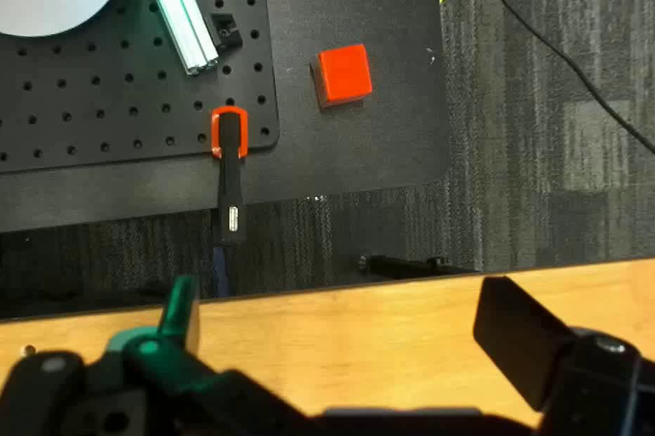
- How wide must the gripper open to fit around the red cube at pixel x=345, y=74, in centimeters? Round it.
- Around 4 cm across.
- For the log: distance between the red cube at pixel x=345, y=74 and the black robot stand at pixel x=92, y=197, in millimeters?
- Close to 226 mm.
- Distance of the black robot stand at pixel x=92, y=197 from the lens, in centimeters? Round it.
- Looks like 42 cm.
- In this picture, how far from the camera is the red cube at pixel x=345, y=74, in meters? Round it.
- That's 0.41 m.
